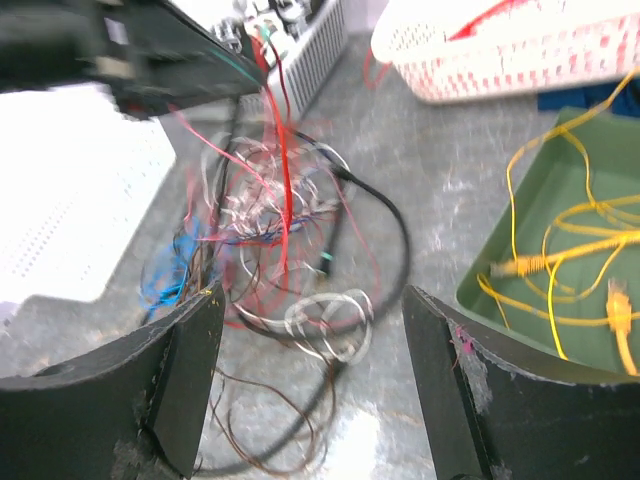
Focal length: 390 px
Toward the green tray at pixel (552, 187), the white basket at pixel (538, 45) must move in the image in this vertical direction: down.
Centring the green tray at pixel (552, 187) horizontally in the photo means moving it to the left.
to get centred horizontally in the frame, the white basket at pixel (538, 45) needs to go left.
